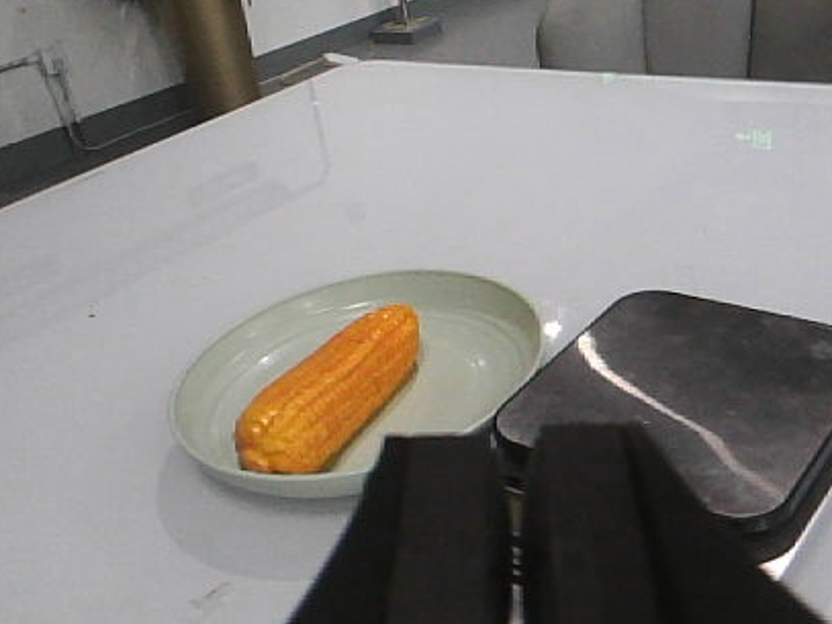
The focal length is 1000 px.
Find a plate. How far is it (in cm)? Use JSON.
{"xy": [481, 332], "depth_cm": 57.3}
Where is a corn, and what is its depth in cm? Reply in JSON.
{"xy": [313, 410], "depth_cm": 47.1}
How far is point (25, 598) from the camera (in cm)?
44.7
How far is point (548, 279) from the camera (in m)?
0.643
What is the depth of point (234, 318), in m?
0.662
